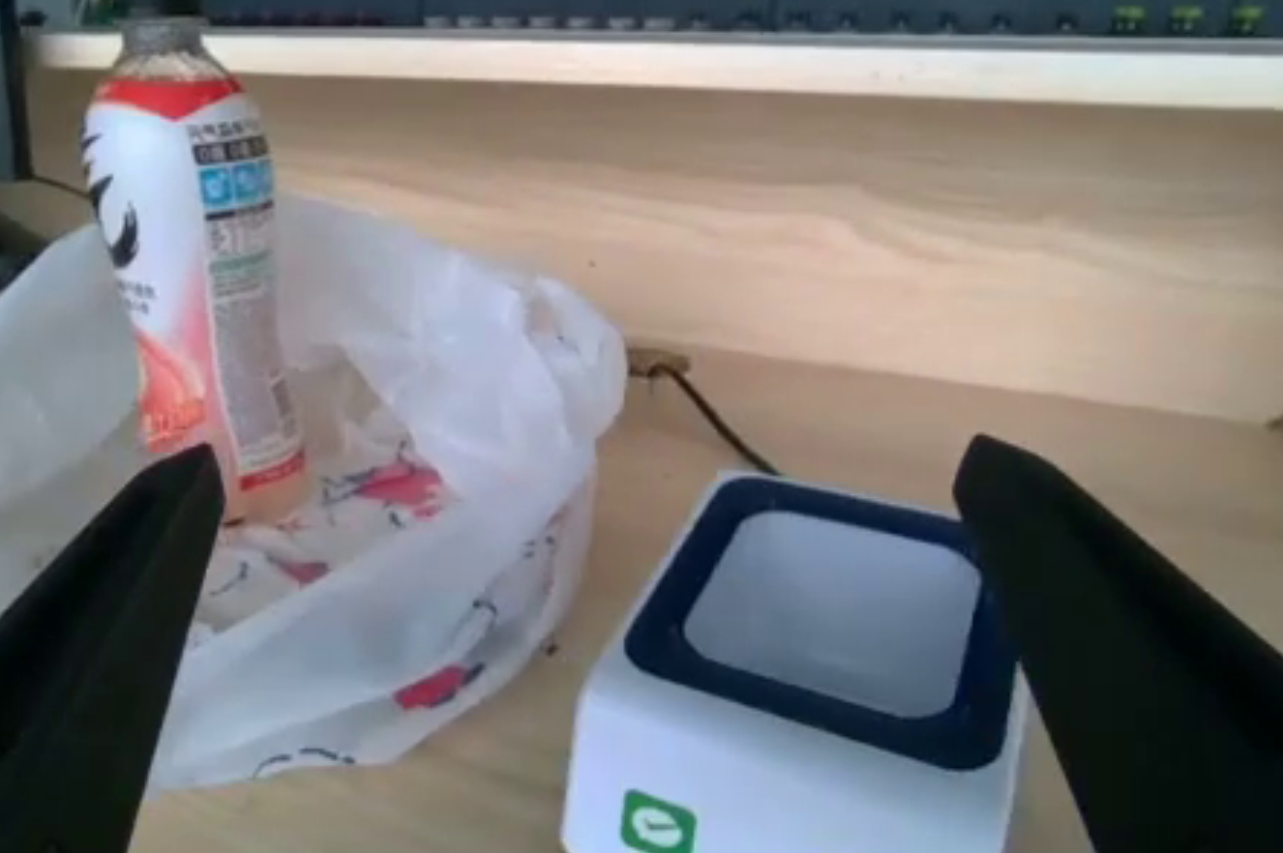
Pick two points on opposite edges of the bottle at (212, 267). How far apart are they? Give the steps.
Real size: about 5.6 cm
Edge pixels: (120, 286), (271, 256)
Apparent size = sqrt((271 - 120)^2 + (286 - 256)^2) = 154 px
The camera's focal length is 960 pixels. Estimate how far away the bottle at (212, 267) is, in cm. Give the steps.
Distance from the camera = focal length * real size / apparent size = 960 * 5.6 / 154 = 34.9 cm
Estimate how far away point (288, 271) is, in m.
0.461
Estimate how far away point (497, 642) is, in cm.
30.8
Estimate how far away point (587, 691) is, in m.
0.232
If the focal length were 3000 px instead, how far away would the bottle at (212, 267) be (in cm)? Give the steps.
Distance from the camera = focal length * real size / apparent size = 3000 * 5.6 / 154 = 109.1 cm
